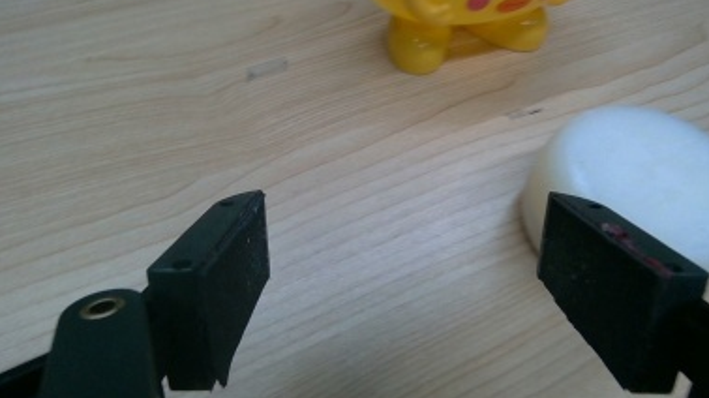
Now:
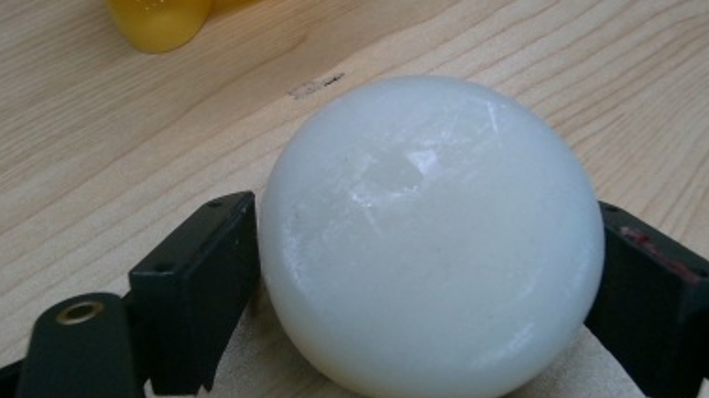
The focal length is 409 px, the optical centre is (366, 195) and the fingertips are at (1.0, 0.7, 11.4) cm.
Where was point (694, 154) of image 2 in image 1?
out of view
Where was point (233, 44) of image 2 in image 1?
[463, 78]
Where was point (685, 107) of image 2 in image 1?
out of view
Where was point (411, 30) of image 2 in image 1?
[587, 90]
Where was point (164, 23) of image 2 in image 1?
[426, 56]
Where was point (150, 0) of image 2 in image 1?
[422, 41]
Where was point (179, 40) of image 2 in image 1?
[430, 68]
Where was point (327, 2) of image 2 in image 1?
[526, 63]
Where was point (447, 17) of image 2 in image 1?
[611, 87]
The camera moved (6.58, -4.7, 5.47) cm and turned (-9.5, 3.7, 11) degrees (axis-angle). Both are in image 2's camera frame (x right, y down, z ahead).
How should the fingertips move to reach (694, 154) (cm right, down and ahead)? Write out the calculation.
Same point in image 1: out of view, so can't triangulate
Depth ≈ 11.9 cm
Right of the camera ≈ 9.7 cm
Down from the camera ≈ -1.2 cm
Offset = (right, down, depth) - fingertips = (9.7, -1.2, 11.9) - (1.0, 0.7, 11.4) = (8.7, -1.9, 0.5) cm
Would closing now pinch that exact spot? no
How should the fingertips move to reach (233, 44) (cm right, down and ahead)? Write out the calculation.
Same point in image 1: (463, 78)
Lens distortion: small
Without the rotation = (463, 78) rotated by (9.5, -3.7, -11) degrees = (409, -13)
Shift in x = 409 - 233 = 176 px
Pixels from centre = 409 - 366 = 43 px
Depth = (focal length * move right - pixels from centre * move ahead) / shift = (409 * 6.58 - 43 * 5.47) / 176 = (2691.22 - 235.21) / 176 = 2456.01 / 176 = 14.0 cm
Right of the camera = (x - centre x) * depth / focal length = (233 - 366) * 14.0 / 409 = -4.6 cm
Down from the camera = (y - centre y) * depth / focal length = (44 - 195) * 14.0 / 409 = -5.2 cm
Offset = (right, down, depth) - fingertips = (-4.6, -5.2, 14.0) - (1.0, 0.7, 11.4) = (-5.6, -5.9, 2.6) cm
Would closing now pinch that exact spot? no
